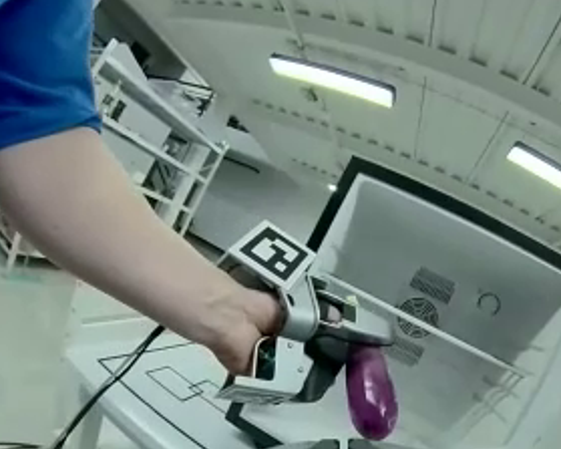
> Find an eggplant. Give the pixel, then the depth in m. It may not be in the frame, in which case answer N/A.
x=370, y=393, 0.24 m
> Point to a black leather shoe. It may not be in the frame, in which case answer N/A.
N/A
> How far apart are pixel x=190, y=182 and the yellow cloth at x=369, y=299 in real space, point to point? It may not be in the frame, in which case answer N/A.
N/A
